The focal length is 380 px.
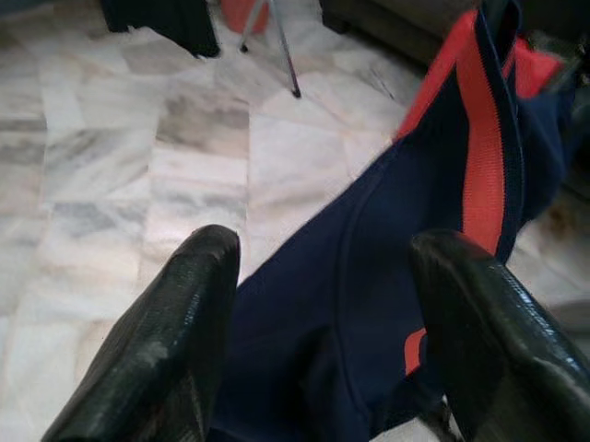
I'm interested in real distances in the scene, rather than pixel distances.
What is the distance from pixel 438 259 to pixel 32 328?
1.012m

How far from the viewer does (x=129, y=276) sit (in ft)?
3.011

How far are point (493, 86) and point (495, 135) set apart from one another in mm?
15

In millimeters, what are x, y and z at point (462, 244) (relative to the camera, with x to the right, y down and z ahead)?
(35, 5, 82)

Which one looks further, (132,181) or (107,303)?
(132,181)

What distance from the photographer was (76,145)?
1148 mm

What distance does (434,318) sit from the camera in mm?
86

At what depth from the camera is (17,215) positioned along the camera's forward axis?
98.9 centimetres

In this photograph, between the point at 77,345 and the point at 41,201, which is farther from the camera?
the point at 41,201

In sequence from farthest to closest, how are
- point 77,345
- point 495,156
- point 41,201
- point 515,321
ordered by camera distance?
point 41,201
point 77,345
point 495,156
point 515,321

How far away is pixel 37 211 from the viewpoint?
1.002 metres

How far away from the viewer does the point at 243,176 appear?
1125 millimetres

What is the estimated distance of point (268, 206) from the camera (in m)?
1.071

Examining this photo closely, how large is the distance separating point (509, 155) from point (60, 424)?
0.126 metres

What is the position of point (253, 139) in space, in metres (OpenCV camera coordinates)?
(-0.153, -0.267, 1.221)

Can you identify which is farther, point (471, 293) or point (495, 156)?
point (495, 156)

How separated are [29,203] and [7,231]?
0.096m

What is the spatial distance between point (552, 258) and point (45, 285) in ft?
4.366

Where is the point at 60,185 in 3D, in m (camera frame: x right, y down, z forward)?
(-0.687, -0.101, 1.055)

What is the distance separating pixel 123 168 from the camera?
1.108 m

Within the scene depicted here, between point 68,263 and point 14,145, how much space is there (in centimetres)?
50.0

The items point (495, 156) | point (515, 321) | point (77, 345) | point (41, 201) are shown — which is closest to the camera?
point (515, 321)

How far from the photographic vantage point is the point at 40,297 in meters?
0.872
